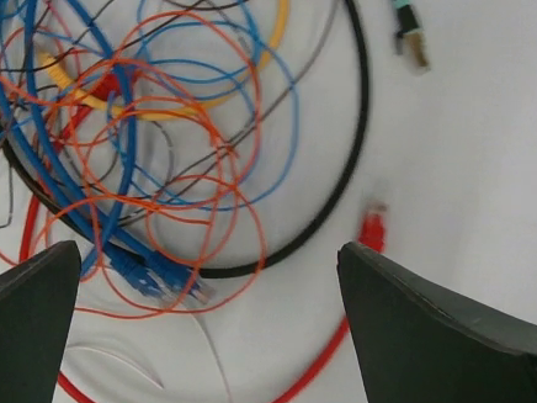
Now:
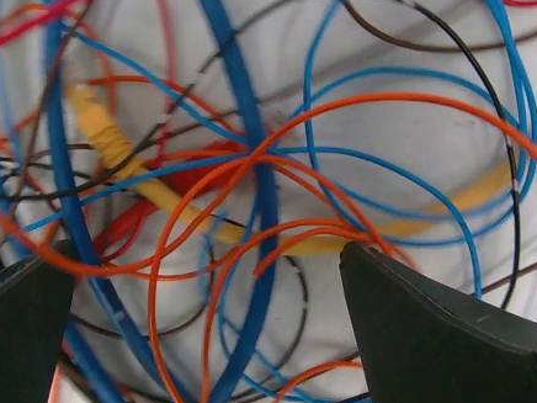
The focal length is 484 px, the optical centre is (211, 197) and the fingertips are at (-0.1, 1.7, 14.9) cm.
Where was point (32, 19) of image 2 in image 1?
[18, 31]
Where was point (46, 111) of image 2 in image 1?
[30, 69]
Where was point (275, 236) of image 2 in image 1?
[135, 104]
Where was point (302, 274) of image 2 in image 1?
[164, 131]
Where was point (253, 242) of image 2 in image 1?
[126, 109]
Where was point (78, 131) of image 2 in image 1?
[47, 79]
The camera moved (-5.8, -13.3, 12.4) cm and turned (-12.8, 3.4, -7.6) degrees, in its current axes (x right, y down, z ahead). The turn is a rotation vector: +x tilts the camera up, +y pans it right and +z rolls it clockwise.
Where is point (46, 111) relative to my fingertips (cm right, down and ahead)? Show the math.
Match in image 1: (30, 69)
Lens distortion: small
Corrected for the turn = (30, 69) rotated by (12.8, -3.4, 7.6) degrees = (5, -90)
Parallax in y = -90 − 111 = -201 px
Pixels from centre = -90 − 197 = -287 px
Depth = (focal length × move down − pixels from centre × move ahead) ÷ parallax = (484 × (-13.3) − (-287) × 12.4) ÷ (-201) = (-6437.2 − (-3558.8)) ÷ (-201) = -2878.4 ÷ (-201) = 14.3 cm
Right of the camera = (x − centre x) × depth ÷ focal length = (46 − 211) × 14.3 ÷ 484 = -4.9 cm
Down from the camera = (y − centre y) × depth ÷ focal length = (111 − 197) × 14.3 ÷ 484 = -2.5 cm
From the fingertips = (right, down, depth) − fingertips = (-4.9, -2.5, 14.3) − (-0.1, 1.7, 14.9) = (-4.8, -4.2, -0.6) cm
Would closing now pinch that exact spot? no
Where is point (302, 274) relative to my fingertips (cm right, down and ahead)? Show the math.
Match in image 1: (164, 131)
Lens distortion: small
Corrected for the turn = (164, 131) rotated by (12.8, -3.4, 7.6) degrees = (148, 7)
Parallax in y = 7 − 274 = -267 px
Pixels from centre = 7 − 197 = -190 px
Depth = (focal length × move down − pixels from centre × move ahead) ÷ parallax = (484 × (-13.3) − (-190) × 12.4) ÷ (-267) = (-6437.2 − (-2356)) ÷ (-267) = -4081.2 ÷ (-267) = 15.3 cm
Right of the camera = (x − centre x) × depth ÷ focal length = (302 − 211) × 15.3 ÷ 484 = 2.9 cm
Down from the camera = (y − centre y) × depth ÷ focal length = (274 − 197) × 15.3 ÷ 484 = 2.4 cm
From the fingertips = (right, down, depth) − fingertips = (2.9, 2.4, 15.3) − (-0.1, 1.7, 14.9) = (3.0, 0.7, 0.4) cm
Would closing now pinch that exact spot? maybe
